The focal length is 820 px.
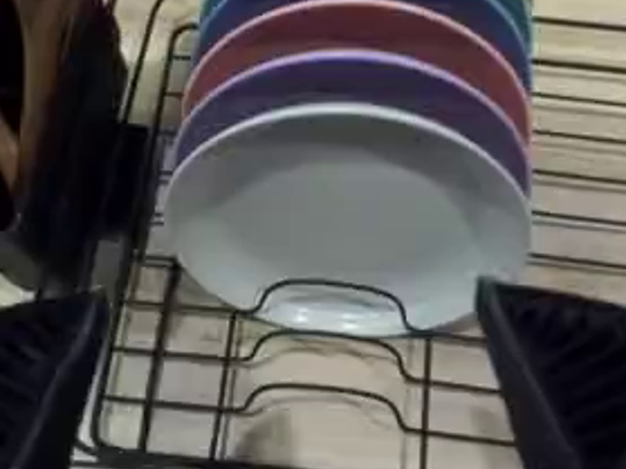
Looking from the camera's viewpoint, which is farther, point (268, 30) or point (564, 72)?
point (564, 72)

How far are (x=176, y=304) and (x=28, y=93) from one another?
152 mm

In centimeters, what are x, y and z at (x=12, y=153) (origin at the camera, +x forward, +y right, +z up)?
(39.6, -14.7, 4.0)

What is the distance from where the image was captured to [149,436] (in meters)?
0.440

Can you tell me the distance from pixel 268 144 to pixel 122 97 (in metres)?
0.140

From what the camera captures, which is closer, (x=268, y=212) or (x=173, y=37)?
(x=268, y=212)

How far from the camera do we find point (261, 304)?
445 millimetres

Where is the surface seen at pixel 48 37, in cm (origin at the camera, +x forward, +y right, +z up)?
(36.2, -11.8, 8.8)

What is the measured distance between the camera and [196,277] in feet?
1.407

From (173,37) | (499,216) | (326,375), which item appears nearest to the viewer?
(499,216)

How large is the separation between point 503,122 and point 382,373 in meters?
0.169

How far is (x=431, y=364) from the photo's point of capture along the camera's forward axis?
46.2cm

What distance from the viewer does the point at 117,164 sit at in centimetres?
46.2

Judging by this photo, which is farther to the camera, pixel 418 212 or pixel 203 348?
pixel 203 348

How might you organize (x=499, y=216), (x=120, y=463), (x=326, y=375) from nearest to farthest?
(x=499, y=216), (x=120, y=463), (x=326, y=375)

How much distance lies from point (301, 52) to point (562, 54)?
260mm

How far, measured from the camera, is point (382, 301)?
450 millimetres

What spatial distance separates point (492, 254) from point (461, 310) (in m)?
0.040

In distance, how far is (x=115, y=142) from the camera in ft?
1.521

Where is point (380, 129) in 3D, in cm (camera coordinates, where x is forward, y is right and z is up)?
(35.7, 2.9, 4.6)

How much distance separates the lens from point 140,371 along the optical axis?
0.452 m

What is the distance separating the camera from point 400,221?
0.407m
